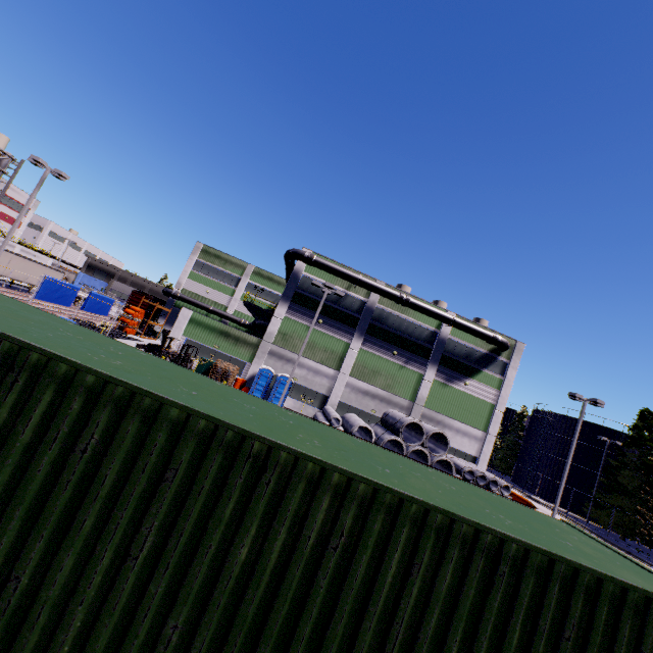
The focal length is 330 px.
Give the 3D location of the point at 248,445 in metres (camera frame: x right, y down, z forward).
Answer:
(-0.67, 1.02, 2.79)

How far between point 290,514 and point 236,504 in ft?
1.53

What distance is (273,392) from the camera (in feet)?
94.6

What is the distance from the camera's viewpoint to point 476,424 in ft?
107

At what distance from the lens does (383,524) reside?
2852mm

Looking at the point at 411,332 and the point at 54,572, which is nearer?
the point at 54,572

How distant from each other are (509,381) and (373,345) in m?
14.5

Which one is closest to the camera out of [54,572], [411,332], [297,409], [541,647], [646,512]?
[54,572]

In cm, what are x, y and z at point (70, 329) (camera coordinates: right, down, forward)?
(-328, 3, 419)

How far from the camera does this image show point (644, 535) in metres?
34.7

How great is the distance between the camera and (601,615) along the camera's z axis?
2920 mm

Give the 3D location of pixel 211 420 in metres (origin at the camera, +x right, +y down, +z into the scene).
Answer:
(-0.98, 0.80, 2.78)

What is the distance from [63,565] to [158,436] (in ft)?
3.85

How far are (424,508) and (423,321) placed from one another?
3168cm

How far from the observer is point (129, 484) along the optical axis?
2.66 meters

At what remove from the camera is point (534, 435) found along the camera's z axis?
51.2 m

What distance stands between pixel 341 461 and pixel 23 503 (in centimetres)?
258

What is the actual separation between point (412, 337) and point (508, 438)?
41.1 metres

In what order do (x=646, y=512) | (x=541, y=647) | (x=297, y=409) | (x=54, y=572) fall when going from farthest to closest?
(x=646, y=512)
(x=297, y=409)
(x=541, y=647)
(x=54, y=572)

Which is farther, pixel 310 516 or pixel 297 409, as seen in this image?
pixel 297 409

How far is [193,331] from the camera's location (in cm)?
3066

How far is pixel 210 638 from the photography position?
8.61 ft

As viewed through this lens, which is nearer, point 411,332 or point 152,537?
point 152,537
